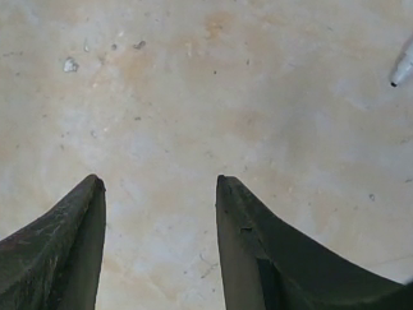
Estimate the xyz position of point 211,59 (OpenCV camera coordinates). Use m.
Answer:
(0.002, -0.046, 0.237)

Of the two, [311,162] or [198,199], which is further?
[198,199]

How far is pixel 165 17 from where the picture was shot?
0.784ft

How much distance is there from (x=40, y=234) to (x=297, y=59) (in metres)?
0.158

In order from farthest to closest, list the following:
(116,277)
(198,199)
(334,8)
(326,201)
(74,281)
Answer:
(116,277) > (198,199) > (326,201) > (334,8) > (74,281)

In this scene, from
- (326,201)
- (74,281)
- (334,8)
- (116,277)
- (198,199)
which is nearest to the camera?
(74,281)

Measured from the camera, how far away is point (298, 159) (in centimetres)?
23.5

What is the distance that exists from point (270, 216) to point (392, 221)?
5.38 inches

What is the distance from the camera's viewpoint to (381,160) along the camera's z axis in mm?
223

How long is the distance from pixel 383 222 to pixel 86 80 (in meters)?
0.161

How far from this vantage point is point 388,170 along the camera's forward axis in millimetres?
223

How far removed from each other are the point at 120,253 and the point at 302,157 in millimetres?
115

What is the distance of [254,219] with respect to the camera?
106 mm

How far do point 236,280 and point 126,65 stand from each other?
6.75 inches

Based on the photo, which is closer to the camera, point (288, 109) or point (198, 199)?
point (288, 109)

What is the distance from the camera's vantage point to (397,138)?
0.219m

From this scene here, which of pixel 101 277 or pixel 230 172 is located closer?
pixel 230 172

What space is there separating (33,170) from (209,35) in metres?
0.131

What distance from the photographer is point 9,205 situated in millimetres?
298

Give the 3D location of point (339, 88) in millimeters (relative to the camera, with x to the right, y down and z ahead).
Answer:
(58, -29, 221)

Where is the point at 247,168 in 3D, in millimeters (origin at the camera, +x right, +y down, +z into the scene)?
(19, 6, 244)

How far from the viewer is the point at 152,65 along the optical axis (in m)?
0.247

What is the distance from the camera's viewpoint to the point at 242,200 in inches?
4.71
